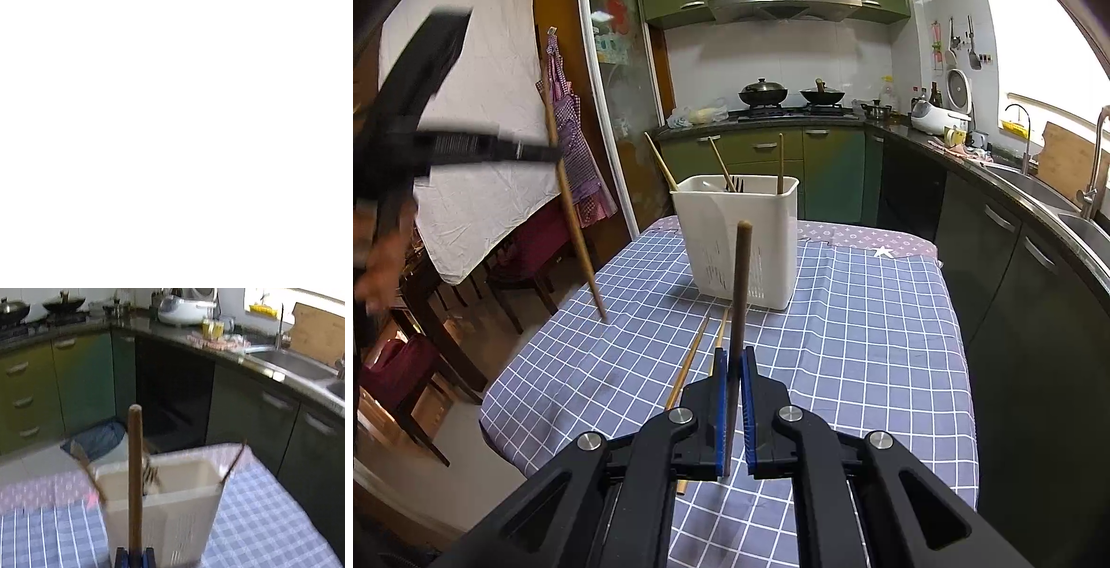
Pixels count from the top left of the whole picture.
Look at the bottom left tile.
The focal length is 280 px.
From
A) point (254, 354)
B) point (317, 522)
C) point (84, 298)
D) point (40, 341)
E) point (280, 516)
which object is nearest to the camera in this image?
point (280, 516)

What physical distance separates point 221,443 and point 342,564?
2.413 feet

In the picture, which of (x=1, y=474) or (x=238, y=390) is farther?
(x=1, y=474)

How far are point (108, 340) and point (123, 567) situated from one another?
71.62 inches

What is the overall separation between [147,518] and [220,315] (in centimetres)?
166.9

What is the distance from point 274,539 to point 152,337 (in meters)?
1.223

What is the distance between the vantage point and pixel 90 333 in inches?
65.40

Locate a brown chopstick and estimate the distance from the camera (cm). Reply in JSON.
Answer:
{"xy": [135, 482], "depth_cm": 11.2}

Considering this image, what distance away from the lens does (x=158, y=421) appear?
5.409 ft

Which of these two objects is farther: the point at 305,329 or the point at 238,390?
the point at 305,329

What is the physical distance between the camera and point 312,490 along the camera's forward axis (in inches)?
35.43

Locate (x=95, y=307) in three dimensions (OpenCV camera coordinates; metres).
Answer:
(-0.557, -0.970, 1.997)

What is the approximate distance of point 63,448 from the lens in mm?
1858

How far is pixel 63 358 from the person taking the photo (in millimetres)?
1618

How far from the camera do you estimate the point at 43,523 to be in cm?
42.8

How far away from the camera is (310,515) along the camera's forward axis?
36.35 inches

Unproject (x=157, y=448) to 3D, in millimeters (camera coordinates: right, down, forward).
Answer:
(-96, 125, 1756)

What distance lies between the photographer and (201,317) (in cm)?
156.4
